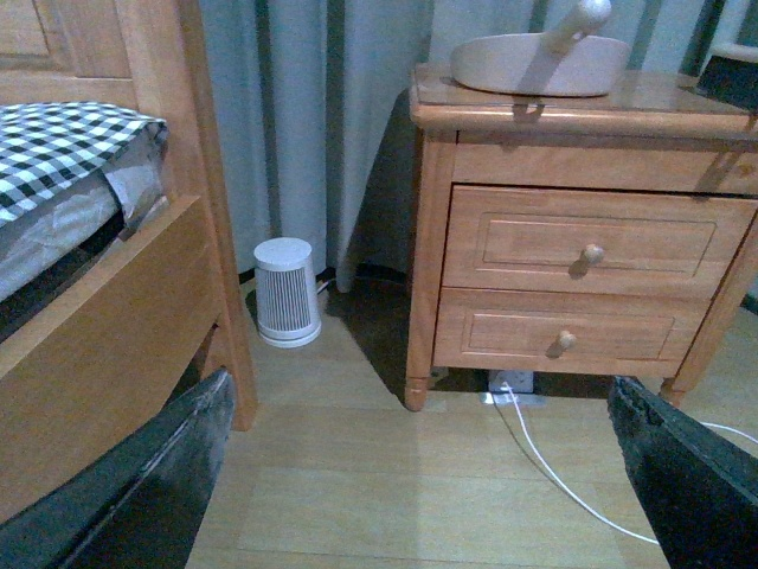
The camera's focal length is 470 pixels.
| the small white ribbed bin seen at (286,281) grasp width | 112 millimeters |
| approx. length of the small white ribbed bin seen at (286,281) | 213 millimeters |
